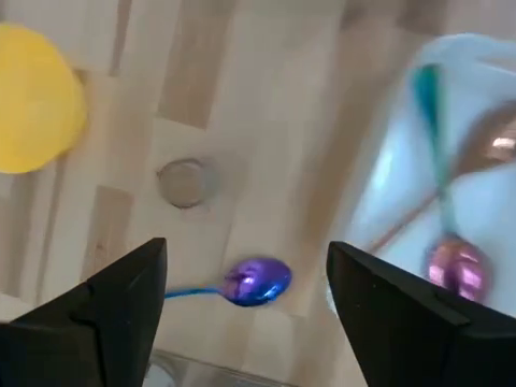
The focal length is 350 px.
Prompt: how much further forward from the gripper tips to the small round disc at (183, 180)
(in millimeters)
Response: 158 mm.

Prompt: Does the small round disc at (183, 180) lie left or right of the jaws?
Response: Left.

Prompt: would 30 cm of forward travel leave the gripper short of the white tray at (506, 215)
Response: No.

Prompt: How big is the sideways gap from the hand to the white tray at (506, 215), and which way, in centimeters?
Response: Right by 22.9 cm.

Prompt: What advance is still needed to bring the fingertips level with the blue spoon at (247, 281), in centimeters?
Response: 17.1 cm.

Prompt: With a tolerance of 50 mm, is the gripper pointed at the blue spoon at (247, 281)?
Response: No.

